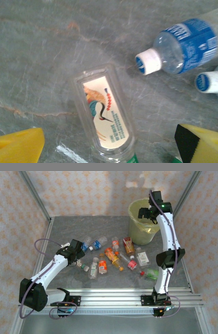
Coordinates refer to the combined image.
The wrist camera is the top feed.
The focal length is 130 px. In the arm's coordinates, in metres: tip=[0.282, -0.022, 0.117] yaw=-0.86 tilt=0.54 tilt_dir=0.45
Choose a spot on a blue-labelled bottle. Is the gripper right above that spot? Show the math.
Blue-labelled bottle: at (180, 46)
Where the gripper would land: (102, 117)
Error right in the image ≈ 0.091 m
Error up in the image ≈ 0.079 m
Image right, in the arm's axes = (cos(yaw), sin(yaw)) = (cos(-0.86), sin(-0.86)) = (0.652, -0.758)
Image up, in the arm's axes = (-sin(yaw), cos(yaw)) = (0.758, 0.652)
Move = error right * image right + error up * image up = 0.091 * (0.652, -0.758) + 0.079 * (0.758, 0.652) = (0.119, -0.017) m
Target = tip + move = (0.282, -0.022) + (0.119, -0.017) = (0.401, -0.039) m
Length of the move = sqrt(0.119^2 + (-0.017)^2) = 0.120 m
Lined up (within 0.02 m)? 0.120 >= 0.02, so no
